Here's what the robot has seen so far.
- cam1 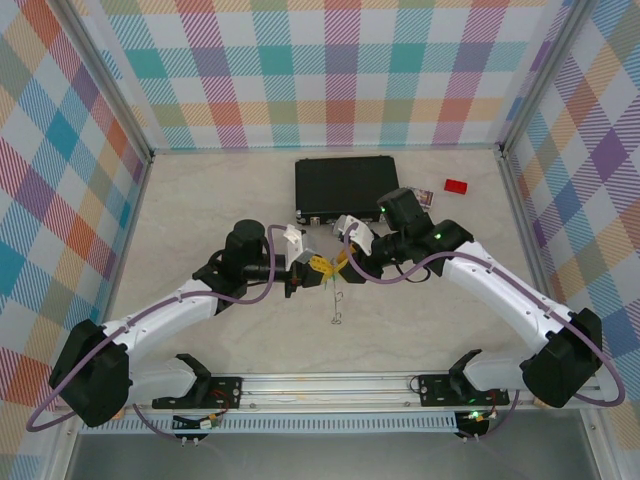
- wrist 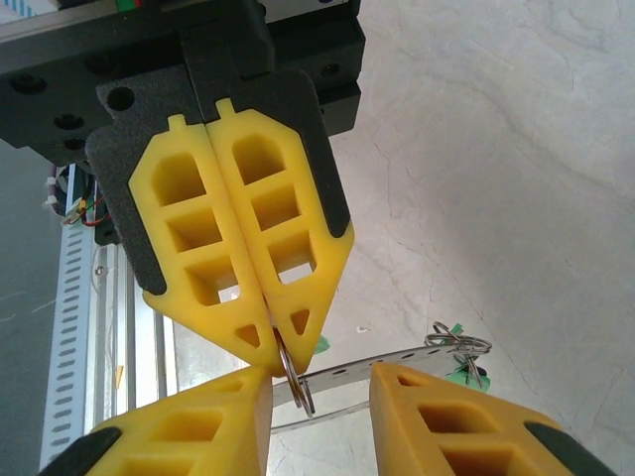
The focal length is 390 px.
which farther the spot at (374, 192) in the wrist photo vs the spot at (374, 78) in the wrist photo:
spot at (374, 78) in the wrist photo
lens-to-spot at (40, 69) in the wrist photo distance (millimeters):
83
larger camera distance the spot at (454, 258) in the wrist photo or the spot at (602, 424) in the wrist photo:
spot at (454, 258) in the wrist photo
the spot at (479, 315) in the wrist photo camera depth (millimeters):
298
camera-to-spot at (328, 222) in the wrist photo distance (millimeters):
89
